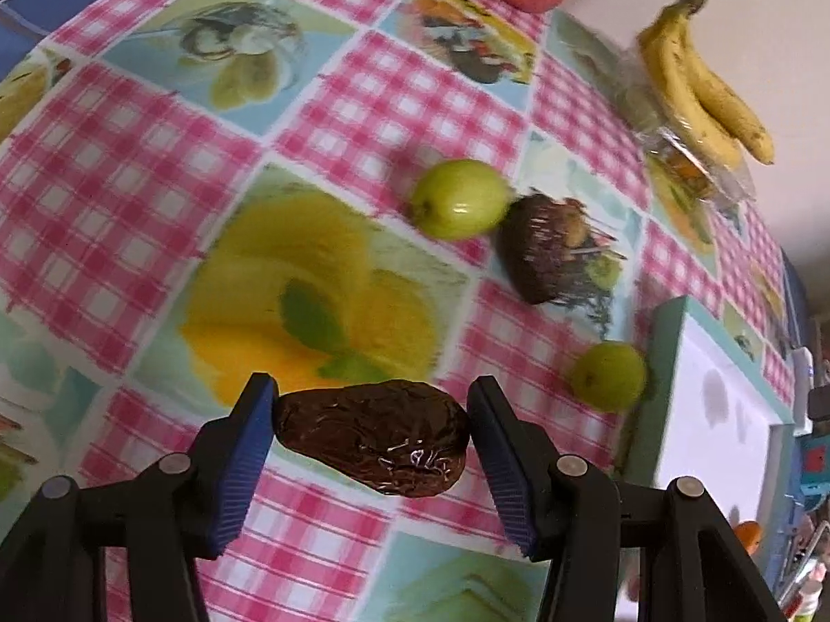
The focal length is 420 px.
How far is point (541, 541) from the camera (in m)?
0.059
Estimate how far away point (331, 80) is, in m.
0.225
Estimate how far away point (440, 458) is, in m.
0.102
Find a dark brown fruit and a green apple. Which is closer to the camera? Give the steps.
Dark brown fruit: at (397, 437), depth ~ 10.2 cm
Green apple: at (462, 198), depth ~ 18.3 cm
Compare the depths: 10.2 < 18.3
Closer: dark brown fruit
